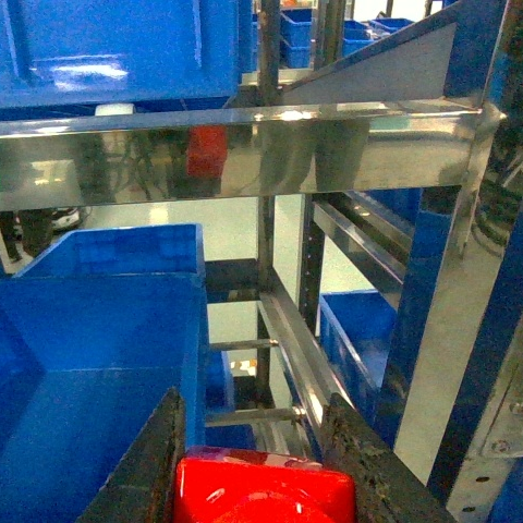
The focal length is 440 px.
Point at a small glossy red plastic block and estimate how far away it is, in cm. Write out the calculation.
Pixel: (223, 485)
Edges: (175, 484), (353, 484)
Size in the image = 353 - 175 = 178 px
Physical size ≈ 2.8 cm
Depth = focal length · physical size / size in the image = 440 · 2.8 / 178 = 6.9 cm
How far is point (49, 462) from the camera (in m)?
0.525
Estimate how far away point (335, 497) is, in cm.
7.0
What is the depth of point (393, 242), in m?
0.585
